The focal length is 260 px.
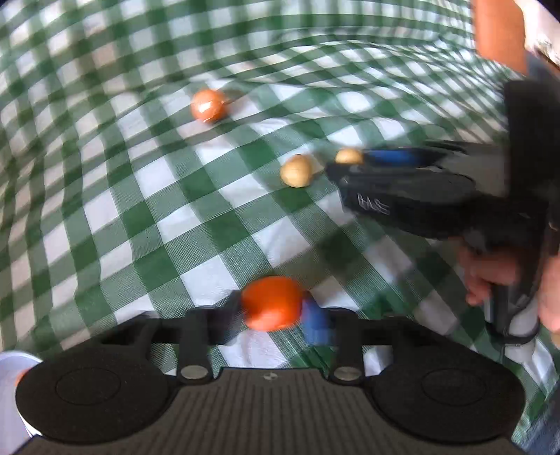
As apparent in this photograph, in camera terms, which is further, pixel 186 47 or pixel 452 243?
pixel 186 47

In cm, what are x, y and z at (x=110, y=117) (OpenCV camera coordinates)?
(-20.5, -14.7, 25.9)

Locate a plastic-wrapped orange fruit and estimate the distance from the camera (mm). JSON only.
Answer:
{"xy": [208, 105], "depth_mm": 239}

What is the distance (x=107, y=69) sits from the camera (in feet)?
0.856

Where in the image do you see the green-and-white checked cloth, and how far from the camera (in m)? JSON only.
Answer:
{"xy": [147, 216], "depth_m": 0.195}

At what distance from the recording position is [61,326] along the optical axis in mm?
145

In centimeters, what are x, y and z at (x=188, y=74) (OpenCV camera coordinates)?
(-12.3, -23.4, 31.6)

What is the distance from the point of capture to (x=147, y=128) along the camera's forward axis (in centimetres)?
25.4

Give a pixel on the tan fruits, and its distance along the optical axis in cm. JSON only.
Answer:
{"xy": [296, 170], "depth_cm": 20.2}

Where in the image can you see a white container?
(14, 384)

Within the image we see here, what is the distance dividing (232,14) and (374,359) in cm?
44.8

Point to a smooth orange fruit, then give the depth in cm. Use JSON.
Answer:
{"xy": [271, 302], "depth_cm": 13.0}

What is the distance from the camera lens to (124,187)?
8.22 inches

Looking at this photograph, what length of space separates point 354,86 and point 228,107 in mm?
172

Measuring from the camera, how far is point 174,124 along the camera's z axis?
10.07 inches

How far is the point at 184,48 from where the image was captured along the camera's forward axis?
0.979 feet

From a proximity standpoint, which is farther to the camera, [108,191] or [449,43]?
[449,43]

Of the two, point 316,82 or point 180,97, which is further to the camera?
point 316,82

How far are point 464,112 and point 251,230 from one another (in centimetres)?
37.7

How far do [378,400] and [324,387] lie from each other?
14mm

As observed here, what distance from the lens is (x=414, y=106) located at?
0.894ft

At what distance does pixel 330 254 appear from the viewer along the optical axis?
7.12 inches
